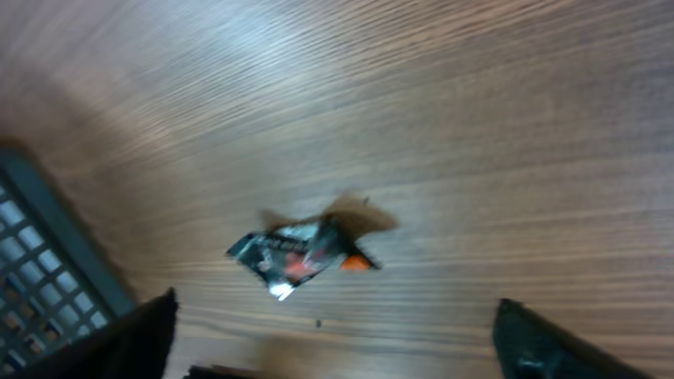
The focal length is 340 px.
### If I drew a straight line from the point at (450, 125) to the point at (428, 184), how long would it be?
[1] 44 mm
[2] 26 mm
1

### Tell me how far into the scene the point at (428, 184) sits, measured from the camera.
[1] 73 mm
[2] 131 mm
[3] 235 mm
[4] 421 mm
3

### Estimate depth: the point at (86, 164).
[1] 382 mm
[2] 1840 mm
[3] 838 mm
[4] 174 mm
1

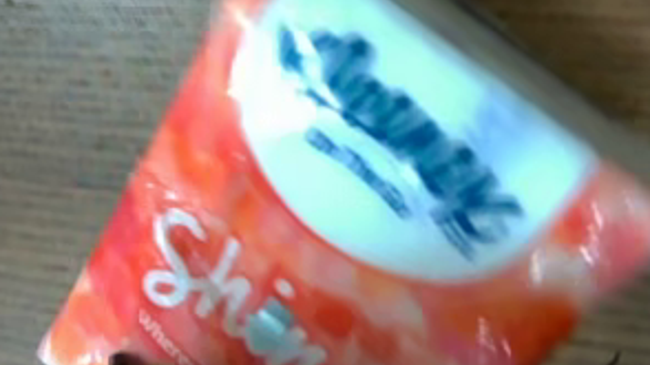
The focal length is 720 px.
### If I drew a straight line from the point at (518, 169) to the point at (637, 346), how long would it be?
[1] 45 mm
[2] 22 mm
1

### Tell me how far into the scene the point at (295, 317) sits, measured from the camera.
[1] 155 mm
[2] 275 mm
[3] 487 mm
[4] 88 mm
4

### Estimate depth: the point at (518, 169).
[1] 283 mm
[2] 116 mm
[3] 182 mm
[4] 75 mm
4

